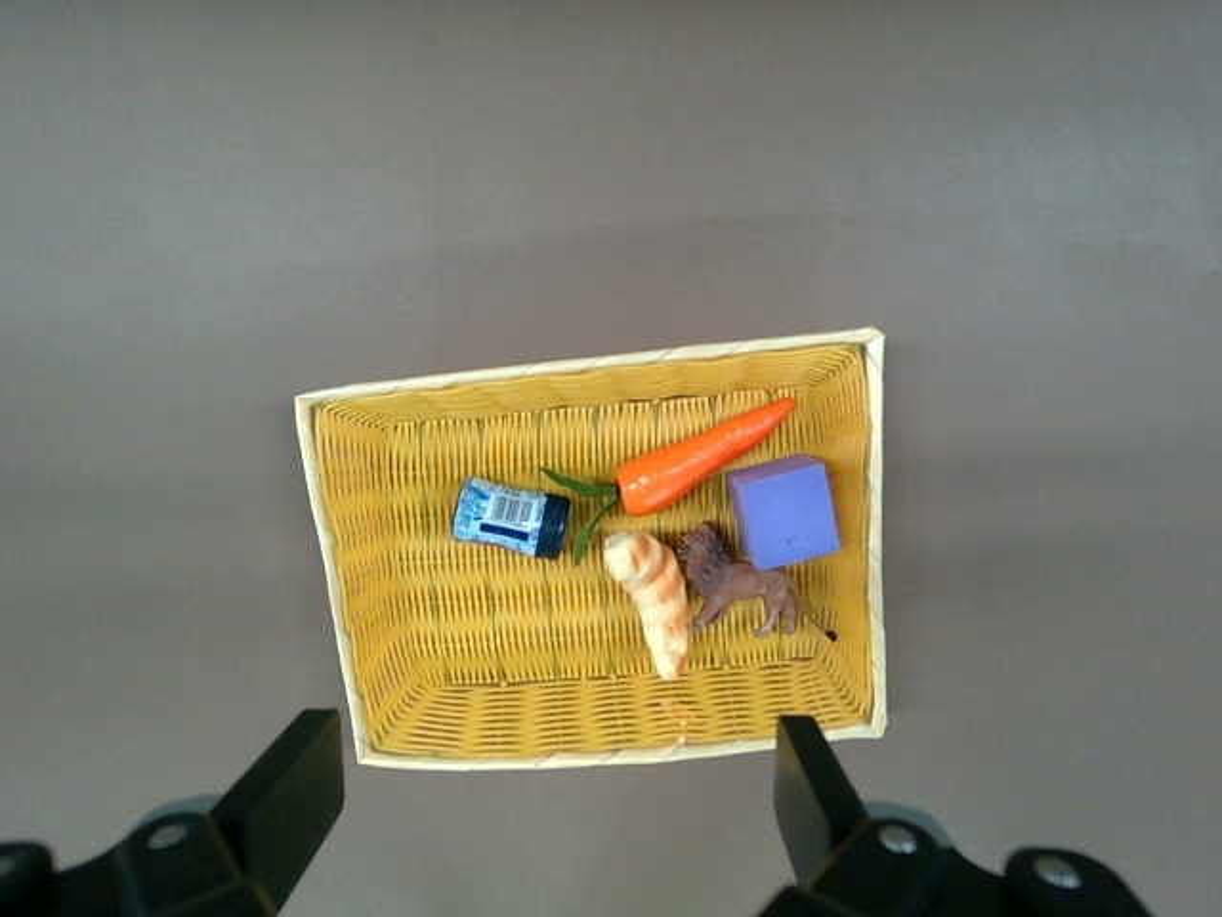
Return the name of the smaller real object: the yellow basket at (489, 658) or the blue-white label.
the blue-white label
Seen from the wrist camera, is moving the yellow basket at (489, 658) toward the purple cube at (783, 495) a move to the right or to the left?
right
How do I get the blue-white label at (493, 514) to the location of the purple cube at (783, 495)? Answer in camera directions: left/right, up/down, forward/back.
right 0.197 m; up 0.014 m; back 0.023 m
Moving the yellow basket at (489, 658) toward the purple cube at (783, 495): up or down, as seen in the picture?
up
